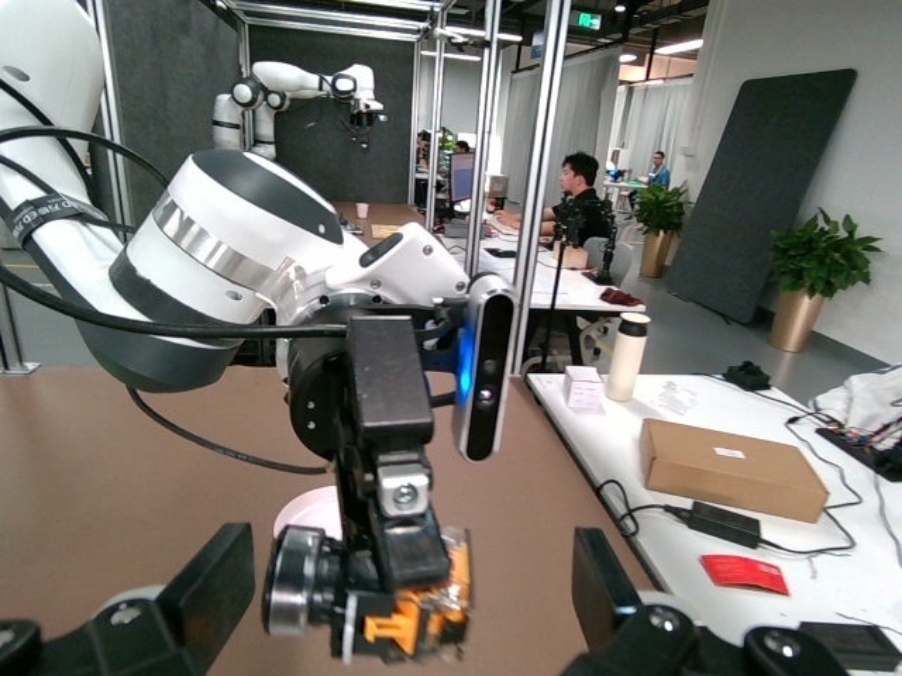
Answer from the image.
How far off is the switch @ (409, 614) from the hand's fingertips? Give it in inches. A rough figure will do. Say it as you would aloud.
Four inches.
